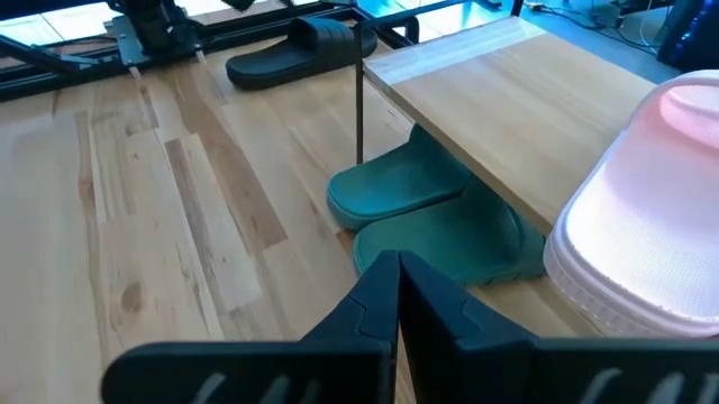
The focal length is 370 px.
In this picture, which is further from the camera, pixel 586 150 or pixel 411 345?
pixel 586 150

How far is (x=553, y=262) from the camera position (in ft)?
0.552

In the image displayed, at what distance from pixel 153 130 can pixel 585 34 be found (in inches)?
113.53

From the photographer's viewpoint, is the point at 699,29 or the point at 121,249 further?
the point at 699,29

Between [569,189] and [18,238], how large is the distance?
520 millimetres

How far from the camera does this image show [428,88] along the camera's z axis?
305mm

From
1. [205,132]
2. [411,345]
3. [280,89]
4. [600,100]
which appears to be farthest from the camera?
[280,89]

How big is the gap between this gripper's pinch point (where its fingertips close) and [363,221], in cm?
26.1

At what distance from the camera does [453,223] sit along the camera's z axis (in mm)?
366

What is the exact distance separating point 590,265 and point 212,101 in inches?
21.40

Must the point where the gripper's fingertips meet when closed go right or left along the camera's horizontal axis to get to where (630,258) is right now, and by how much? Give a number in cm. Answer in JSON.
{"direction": "right", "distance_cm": 10.5}

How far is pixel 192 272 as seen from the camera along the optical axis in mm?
356

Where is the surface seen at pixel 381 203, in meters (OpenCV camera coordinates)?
(0.014, 0.000, 0.381)

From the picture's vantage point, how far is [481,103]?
29.0cm

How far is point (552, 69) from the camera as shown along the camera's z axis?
326 mm

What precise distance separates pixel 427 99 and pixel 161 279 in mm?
298

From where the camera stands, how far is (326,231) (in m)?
0.390

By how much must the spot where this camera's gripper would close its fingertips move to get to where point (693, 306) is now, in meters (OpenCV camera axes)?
(0.119, 0.023, 0.036)

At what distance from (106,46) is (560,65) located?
2.450 ft

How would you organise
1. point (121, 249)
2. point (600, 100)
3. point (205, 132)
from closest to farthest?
1. point (600, 100)
2. point (121, 249)
3. point (205, 132)

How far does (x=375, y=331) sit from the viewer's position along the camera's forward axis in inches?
2.39

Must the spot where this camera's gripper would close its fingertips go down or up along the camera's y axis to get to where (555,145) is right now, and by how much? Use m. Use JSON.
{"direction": "up", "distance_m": 0.060}

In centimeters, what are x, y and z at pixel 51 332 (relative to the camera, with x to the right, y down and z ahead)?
(-27.6, 11.2, 31.5)

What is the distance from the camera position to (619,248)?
16.4cm

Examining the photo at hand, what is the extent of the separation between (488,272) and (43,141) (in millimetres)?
588

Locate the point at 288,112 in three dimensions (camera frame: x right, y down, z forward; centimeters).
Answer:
(-11.5, -13.2, 53.0)

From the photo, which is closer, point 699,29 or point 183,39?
point 183,39
